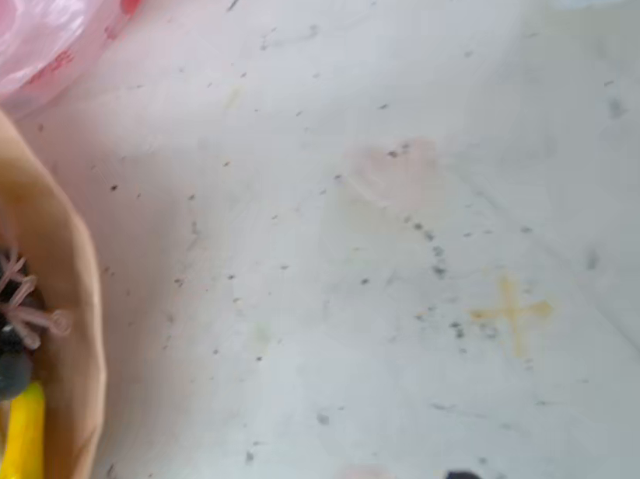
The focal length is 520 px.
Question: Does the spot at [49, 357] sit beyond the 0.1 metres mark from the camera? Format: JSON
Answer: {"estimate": true}

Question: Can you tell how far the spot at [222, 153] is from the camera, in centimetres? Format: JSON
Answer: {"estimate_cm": 25.4}

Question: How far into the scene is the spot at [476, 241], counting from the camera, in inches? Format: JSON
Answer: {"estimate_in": 8.8}

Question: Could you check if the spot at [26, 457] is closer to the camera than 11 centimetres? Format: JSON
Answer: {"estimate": false}

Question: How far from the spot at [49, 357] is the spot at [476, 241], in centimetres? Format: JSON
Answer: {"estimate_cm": 17.2}

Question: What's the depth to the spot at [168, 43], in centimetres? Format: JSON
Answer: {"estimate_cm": 27.4}

